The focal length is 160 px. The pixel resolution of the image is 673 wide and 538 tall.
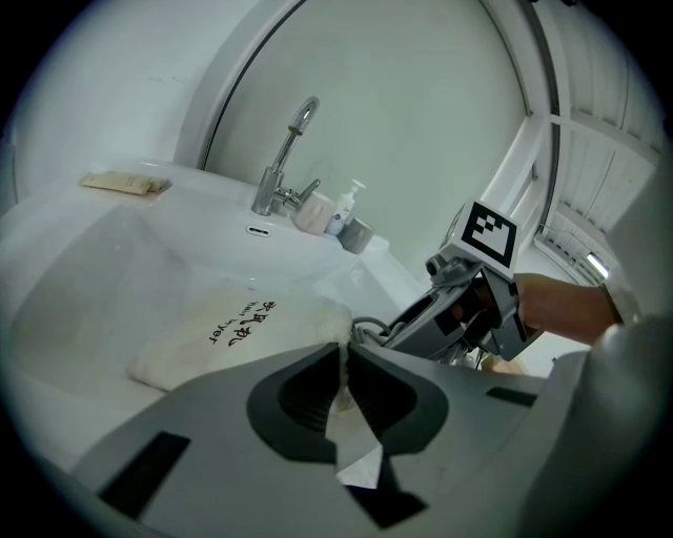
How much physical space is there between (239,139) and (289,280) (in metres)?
0.47

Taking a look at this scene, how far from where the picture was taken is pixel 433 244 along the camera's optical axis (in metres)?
1.06

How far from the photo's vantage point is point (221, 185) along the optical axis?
1.001ft

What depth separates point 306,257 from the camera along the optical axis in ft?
1.36

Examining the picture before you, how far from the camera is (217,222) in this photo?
10.83 inches

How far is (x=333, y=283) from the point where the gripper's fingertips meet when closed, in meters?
0.37

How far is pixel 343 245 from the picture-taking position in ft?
1.55

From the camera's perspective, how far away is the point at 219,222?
27.7cm

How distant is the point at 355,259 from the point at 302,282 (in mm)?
177

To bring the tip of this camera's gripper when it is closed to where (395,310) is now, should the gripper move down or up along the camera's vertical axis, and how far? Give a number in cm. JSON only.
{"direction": "down", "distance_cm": 4.8}

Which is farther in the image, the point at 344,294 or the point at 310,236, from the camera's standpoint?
the point at 344,294

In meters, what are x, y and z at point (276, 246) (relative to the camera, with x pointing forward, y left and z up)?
(0.362, 0.153, 0.050)

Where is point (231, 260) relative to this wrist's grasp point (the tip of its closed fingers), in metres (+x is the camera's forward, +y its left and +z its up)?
(0.215, 0.258, 0.070)

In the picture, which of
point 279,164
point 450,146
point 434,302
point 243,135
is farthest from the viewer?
point 450,146

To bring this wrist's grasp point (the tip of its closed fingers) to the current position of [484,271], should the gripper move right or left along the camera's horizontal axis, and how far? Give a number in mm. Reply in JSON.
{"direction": "right", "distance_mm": 108}

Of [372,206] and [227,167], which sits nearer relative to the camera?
[227,167]

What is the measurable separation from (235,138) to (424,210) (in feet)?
3.07

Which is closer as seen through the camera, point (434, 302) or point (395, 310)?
point (434, 302)

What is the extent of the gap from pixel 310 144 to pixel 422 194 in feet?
2.02

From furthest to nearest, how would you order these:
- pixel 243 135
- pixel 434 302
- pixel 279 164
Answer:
pixel 243 135, pixel 279 164, pixel 434 302

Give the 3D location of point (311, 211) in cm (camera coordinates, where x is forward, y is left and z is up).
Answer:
(35.8, 6.6, 13.1)

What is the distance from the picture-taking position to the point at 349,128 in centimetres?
45.1

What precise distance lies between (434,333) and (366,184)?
2.088 ft

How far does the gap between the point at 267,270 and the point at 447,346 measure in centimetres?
38.8

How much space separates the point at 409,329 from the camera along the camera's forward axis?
0.417 ft

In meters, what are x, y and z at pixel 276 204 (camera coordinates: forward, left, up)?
(0.381, 0.166, 0.164)

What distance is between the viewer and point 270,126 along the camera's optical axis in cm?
37.1
